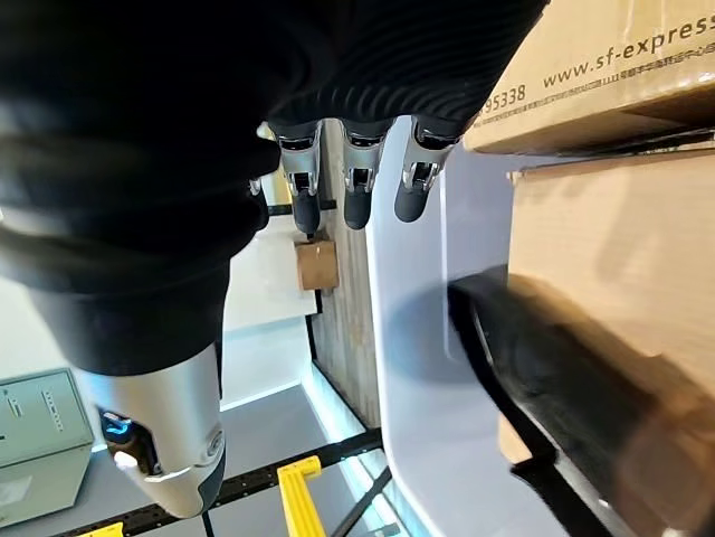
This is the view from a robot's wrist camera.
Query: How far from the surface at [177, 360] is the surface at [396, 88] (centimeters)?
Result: 7.3 centimeters.
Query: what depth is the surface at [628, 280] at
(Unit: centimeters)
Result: 20.9 centimeters.
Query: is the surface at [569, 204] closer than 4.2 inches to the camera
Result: Nope.
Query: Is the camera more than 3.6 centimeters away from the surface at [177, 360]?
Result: Yep.
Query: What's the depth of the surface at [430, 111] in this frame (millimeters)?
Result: 90 millimeters.
